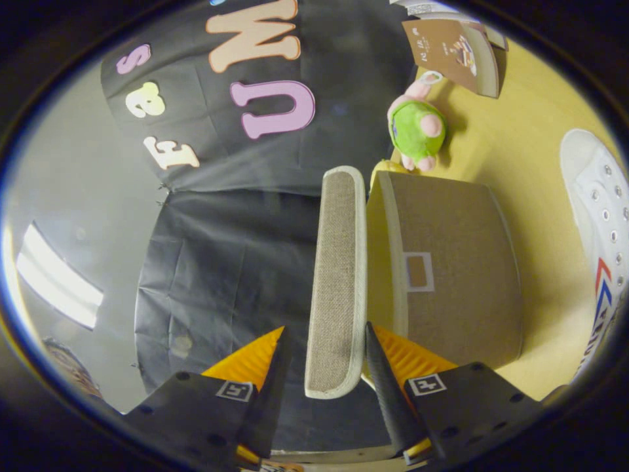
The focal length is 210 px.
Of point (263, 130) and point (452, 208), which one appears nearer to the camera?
point (452, 208)

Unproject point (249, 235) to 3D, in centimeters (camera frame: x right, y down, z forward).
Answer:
(-32.2, -0.7, 102.8)

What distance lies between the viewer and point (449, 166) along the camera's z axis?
1.078 feet

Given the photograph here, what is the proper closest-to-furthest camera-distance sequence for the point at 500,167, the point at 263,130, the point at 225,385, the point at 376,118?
the point at 225,385
the point at 500,167
the point at 376,118
the point at 263,130

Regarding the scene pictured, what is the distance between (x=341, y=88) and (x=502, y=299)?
0.78 metres

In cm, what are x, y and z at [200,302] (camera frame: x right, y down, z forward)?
(-56.1, 36.0, 89.3)

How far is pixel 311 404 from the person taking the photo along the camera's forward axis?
2.038 ft

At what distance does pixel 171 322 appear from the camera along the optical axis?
0.86m

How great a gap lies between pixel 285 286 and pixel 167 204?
1118mm

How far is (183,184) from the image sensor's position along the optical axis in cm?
119.5

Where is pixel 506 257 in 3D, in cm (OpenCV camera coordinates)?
(21.3, 2.5, 16.8)

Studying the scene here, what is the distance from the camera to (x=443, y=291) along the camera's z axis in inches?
6.07

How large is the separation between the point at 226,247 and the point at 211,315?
1.279 ft

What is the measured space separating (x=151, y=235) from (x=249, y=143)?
3.184 feet

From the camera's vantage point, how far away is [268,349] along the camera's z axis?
10.3 cm

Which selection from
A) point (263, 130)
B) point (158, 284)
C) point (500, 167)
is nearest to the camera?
point (500, 167)

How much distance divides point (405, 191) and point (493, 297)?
158mm

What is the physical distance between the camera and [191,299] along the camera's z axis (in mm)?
906

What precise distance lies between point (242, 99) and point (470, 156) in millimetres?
799

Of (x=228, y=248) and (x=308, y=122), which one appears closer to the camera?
(x=308, y=122)

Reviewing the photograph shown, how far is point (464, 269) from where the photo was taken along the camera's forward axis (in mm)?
163

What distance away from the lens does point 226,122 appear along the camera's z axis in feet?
2.48

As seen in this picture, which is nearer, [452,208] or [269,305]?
[452,208]
